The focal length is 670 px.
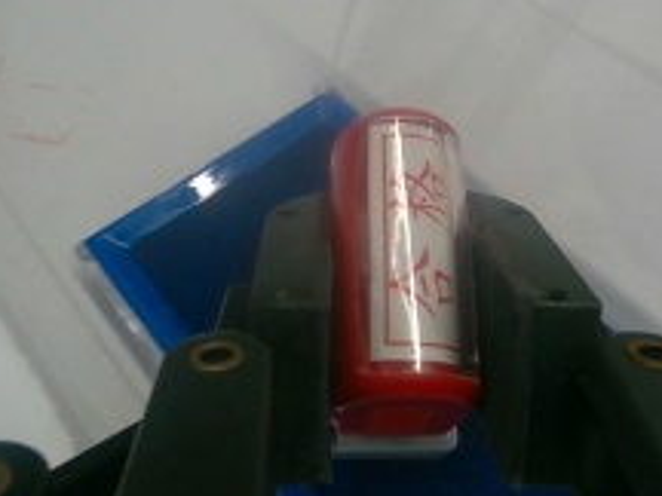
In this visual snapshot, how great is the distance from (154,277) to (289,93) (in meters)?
0.085

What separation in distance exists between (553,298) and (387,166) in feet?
0.104

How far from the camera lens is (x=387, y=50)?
222mm

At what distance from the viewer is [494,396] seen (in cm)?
8.2

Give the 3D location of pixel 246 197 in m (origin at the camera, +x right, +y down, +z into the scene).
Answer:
(-0.022, -0.014, 0.178)

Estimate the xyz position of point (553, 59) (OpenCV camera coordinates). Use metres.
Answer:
(0.062, -0.052, 0.181)

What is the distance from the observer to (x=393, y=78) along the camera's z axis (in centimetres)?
21.9

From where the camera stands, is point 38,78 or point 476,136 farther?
point 38,78

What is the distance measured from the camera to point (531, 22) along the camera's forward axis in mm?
178

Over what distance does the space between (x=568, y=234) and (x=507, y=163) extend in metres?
0.029

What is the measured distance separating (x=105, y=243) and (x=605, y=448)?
13.5 cm

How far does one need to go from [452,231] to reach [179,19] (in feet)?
0.605

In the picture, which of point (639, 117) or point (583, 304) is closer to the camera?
point (583, 304)

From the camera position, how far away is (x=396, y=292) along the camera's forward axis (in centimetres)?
8.7

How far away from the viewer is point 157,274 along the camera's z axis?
16.6 centimetres

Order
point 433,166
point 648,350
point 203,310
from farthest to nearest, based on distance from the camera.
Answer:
1. point 203,310
2. point 433,166
3. point 648,350

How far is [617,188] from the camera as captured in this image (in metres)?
0.190

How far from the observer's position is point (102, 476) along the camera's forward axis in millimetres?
68

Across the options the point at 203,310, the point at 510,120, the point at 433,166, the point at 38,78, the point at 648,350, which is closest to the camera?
the point at 648,350

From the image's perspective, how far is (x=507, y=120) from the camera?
20.4 centimetres

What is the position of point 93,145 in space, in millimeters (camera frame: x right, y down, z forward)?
(-75, -33, 211)

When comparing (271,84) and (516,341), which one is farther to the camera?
(271,84)
